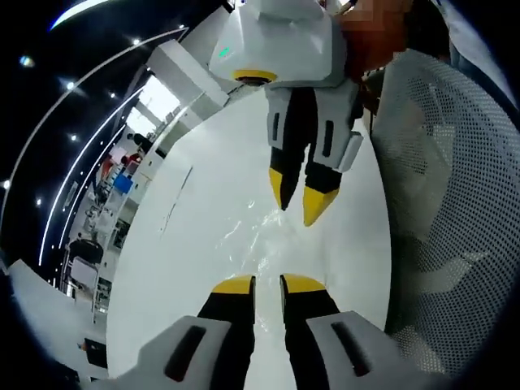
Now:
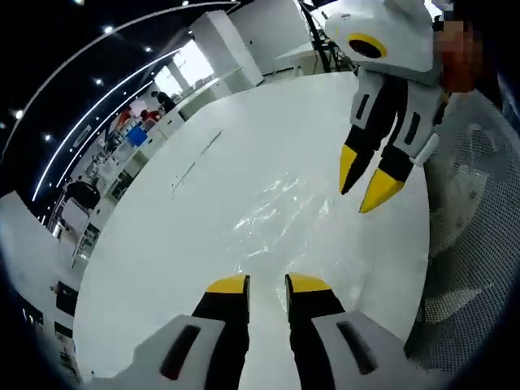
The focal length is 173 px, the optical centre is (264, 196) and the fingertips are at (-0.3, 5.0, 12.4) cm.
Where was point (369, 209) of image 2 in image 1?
[311, 222]
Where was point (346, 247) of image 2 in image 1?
[305, 255]
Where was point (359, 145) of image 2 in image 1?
[282, 166]
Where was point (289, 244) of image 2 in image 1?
[258, 259]
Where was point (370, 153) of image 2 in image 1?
[297, 170]
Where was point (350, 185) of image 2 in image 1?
[286, 204]
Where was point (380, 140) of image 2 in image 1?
[303, 156]
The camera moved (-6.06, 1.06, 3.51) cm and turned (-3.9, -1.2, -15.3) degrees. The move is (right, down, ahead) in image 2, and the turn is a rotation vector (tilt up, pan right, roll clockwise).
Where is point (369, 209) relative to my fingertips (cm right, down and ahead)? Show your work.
Same point in image 1: (311, 222)
Lens distortion: too large to triangulate
Depth: about 13.8 cm
Right of the camera: about 9.7 cm
Down from the camera: about 1.2 cm
Offset = (right, down, depth) - fingertips = (9.7, 1.2, 13.8) - (-0.3, 5.0, 12.4) = (10.0, -3.8, 1.4) cm
Between the fingers? no
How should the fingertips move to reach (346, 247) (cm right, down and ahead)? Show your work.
Same point in image 1: (305, 255)
Lens distortion: too large to triangulate
Depth: about 18.9 cm
Right of the camera: about 10.1 cm
Down from the camera: about 6.3 cm
Offset = (right, down, depth) - fingertips = (10.1, 6.3, 18.9) - (-0.3, 5.0, 12.4) = (10.4, 1.3, 6.5) cm
Between the fingers? no
